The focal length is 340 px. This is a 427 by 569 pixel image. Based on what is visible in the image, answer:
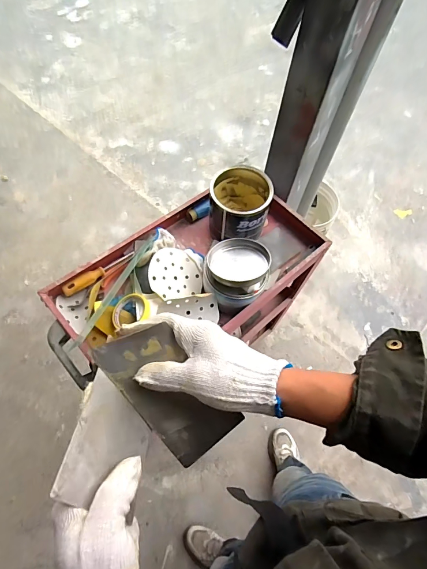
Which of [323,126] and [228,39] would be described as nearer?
[323,126]

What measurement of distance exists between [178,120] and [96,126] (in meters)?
0.495

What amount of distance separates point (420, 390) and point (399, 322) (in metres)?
1.482

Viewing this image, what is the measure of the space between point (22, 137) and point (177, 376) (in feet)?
7.033

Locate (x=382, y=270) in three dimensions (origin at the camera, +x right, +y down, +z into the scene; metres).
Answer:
(0.835, -0.067, 1.699)

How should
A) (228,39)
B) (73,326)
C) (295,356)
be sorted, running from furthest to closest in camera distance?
1. (228,39)
2. (295,356)
3. (73,326)

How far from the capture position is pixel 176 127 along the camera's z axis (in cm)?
206.4

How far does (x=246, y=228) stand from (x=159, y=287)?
0.863ft

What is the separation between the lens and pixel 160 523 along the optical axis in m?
1.172

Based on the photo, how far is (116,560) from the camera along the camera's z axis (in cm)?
23.0

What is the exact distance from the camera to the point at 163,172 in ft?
6.368

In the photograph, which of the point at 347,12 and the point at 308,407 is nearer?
the point at 308,407

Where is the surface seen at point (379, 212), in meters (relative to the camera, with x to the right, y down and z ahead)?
(0.903, -0.391, 1.868)

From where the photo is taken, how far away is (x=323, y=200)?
1525 mm

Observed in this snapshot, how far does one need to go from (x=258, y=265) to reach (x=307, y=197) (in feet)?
1.400

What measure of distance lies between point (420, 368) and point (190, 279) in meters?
0.581

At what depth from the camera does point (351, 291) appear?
5.402 feet

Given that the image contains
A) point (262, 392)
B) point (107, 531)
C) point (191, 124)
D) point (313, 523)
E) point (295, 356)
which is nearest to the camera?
point (107, 531)

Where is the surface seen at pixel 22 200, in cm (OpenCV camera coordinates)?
(-97.9, -43.0, 175.7)

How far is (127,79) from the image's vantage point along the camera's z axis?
224.5 centimetres

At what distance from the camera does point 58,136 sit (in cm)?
196.3

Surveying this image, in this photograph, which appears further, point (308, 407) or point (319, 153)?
point (319, 153)

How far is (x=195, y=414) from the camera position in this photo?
331 mm
